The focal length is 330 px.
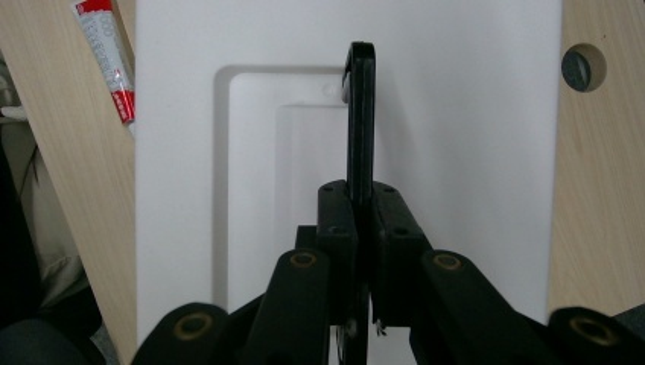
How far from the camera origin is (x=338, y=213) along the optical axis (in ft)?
0.29

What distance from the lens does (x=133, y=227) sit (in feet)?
0.97

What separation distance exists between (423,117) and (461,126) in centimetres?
1.9

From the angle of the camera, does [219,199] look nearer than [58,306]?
Yes

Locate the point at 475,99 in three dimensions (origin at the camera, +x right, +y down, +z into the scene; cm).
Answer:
(7.5, -4.0, 16.0)

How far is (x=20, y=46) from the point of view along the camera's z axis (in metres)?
0.29

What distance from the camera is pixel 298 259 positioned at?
7.6 centimetres

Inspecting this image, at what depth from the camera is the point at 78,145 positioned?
0.29 meters

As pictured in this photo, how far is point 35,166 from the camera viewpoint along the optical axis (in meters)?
0.36

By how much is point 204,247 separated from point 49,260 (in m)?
0.33

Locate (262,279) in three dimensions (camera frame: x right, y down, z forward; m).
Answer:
(-0.031, 0.050, 0.171)

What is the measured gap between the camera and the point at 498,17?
0.15m

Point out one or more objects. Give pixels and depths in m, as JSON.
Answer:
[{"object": "handle", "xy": [361, 114], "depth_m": 0.095}, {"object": "lid", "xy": [458, 152], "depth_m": 0.163}, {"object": "tube", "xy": [107, 57], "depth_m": 0.278}]

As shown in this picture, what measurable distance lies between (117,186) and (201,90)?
18.6cm

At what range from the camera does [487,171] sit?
16.4cm

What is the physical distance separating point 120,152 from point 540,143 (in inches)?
12.47

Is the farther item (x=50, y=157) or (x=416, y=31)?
(x=50, y=157)

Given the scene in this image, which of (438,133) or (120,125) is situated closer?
(438,133)
